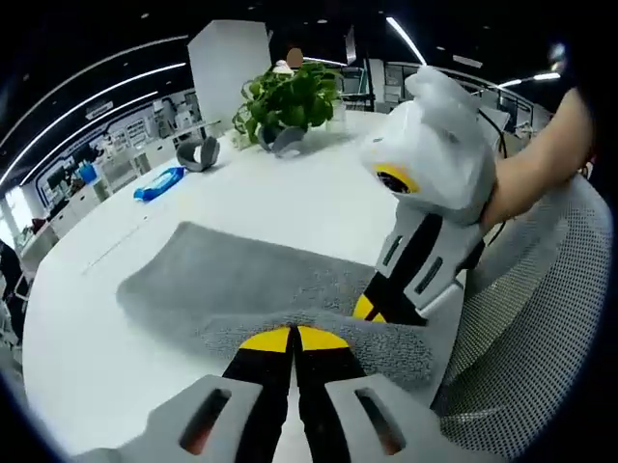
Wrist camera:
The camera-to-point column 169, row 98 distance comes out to 154.2 inches.
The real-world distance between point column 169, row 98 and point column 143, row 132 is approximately 47.7 inches.
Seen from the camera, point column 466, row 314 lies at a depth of 6.0 inches.
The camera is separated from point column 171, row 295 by 8.4 inches.
